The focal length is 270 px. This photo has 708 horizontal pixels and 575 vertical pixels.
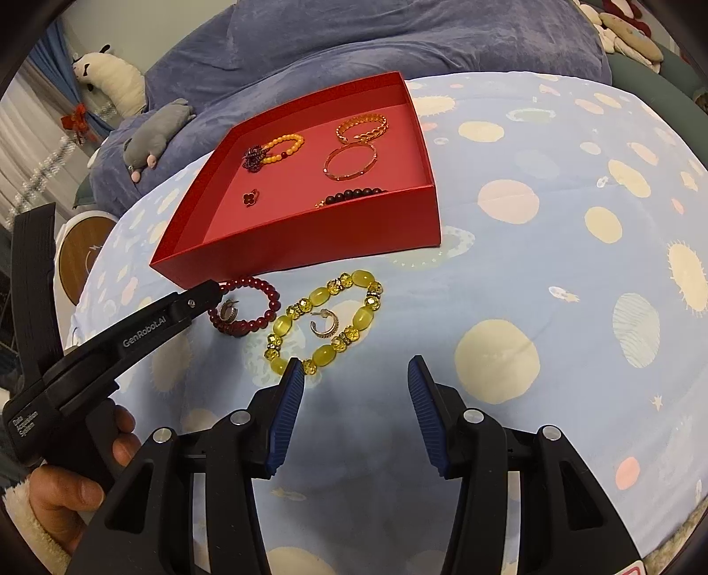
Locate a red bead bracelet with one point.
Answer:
(268, 292)

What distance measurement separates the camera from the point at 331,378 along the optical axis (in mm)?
151

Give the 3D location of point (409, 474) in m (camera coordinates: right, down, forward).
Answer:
(0.027, 0.087, 0.113)

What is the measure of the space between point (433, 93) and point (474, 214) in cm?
23.6

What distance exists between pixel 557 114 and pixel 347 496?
16.01 inches

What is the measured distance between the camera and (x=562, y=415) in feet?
0.327

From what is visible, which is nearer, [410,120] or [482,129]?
[482,129]

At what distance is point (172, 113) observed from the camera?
32.84 inches

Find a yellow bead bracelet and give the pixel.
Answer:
[364, 316]

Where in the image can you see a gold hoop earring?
(229, 310)

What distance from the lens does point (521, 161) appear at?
0.591 feet

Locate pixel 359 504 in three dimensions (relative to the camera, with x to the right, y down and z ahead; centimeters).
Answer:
(0.2, 10.6, 11.2)

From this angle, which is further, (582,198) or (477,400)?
(582,198)

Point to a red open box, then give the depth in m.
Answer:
(310, 243), 0.171 m

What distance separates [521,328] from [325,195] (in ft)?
0.610

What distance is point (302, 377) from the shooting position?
0.115 meters

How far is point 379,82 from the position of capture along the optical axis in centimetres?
25.1

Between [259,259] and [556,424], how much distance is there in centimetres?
21.2

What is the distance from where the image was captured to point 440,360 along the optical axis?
13.7cm

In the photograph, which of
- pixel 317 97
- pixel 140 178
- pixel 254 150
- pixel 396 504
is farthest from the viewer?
pixel 140 178

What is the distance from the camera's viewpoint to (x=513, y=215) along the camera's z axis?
161 mm
